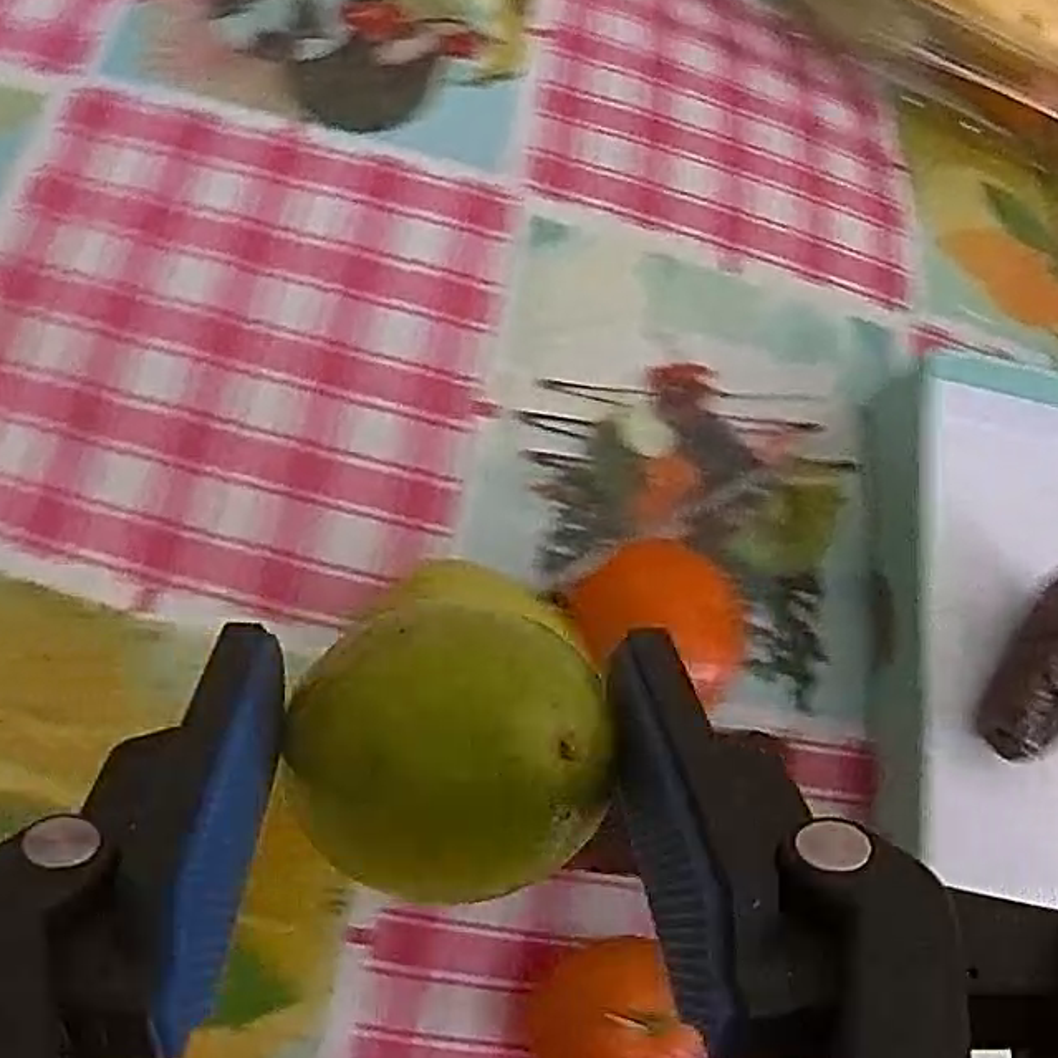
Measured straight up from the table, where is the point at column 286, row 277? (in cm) 0.0 cm
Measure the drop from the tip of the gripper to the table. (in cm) 7.8 cm
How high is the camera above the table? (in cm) 20.9 cm
